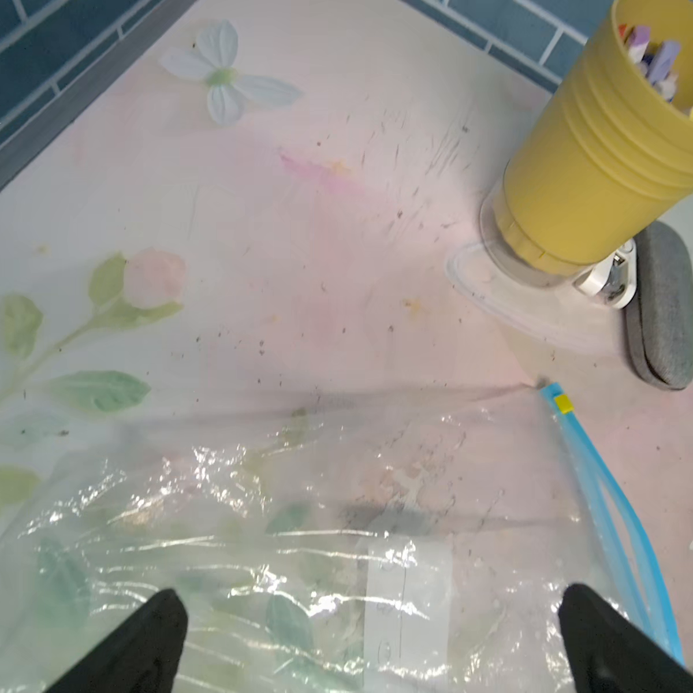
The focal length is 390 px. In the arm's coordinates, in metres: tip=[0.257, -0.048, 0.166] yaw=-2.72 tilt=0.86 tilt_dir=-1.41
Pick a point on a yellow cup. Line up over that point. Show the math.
Yellow cup: at (612, 157)
Spot straight below the gripper: (298, 551)
Error right in the picture: about 0.158 m
Error up in the picture: about 0.204 m
Picture right, in the arm's axes = (cos(yaw), sin(yaw)) = (cos(-2.72), sin(-2.72)) = (-0.912, -0.409)
Picture up, in the arm's axes = (-sin(yaw), cos(yaw)) = (0.409, -0.912)
Move = error right * picture right + error up * picture up = 0.158 * (-0.912, -0.409) + 0.204 * (0.409, -0.912) = (-0.061, -0.251) m
Target = tip + move = (0.257, -0.048) + (-0.061, -0.251) = (0.196, -0.299) m
Distance to move = sqrt((-0.061)^2 + (-0.251)^2) = 0.258 m
Lined up to begin with (within 0.02 m)? 0.258 >= 0.02, so no
